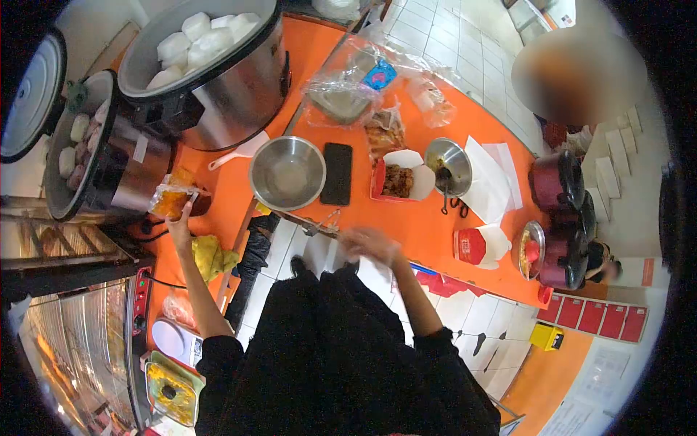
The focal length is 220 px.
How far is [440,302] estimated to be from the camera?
1427 millimetres

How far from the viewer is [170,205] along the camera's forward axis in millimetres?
409

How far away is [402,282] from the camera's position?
0.418m

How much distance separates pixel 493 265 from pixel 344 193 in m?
0.460

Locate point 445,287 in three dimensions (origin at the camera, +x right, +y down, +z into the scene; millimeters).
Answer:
(616, 394, 1103)

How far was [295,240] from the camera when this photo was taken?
136.5 centimetres

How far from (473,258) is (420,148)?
34.5 centimetres

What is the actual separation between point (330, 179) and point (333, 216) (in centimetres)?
9.6

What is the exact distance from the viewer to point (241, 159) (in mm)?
524

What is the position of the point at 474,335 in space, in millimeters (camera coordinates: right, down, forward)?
(1241, 1056, 1501)

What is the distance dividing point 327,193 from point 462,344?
73.60 inches

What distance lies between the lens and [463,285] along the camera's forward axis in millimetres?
1090

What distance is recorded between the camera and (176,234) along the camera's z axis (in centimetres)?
40.2

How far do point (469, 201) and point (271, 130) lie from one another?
64.7 centimetres

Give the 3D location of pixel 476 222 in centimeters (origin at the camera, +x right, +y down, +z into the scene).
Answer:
(46.8, 1.9, 63.6)

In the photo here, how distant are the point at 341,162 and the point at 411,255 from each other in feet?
1.035

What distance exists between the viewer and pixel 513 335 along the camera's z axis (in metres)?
1.607

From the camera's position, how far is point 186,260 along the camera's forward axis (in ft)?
1.285
